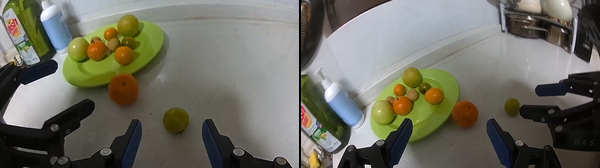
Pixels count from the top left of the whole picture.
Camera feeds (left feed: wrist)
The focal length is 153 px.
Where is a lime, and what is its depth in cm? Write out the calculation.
Location: (176, 120)
Edge pixels: (164, 127), (187, 113)
Size in pixels = √((187 − 164)² + (127 − 113)²) = 27 px
Physical size ≈ 3.0 cm
Depth = focal length × physical size / size in pixels = 153 × 3.0 / 27 = 17.0 cm
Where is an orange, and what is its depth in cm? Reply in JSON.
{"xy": [123, 89], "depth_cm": 18.4}
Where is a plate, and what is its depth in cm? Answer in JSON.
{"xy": [155, 40], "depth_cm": 28.4}
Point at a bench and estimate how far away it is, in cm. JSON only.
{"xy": [244, 84], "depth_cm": 21.4}
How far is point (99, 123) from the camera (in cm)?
18.8
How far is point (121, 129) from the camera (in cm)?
18.0
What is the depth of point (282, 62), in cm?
24.1
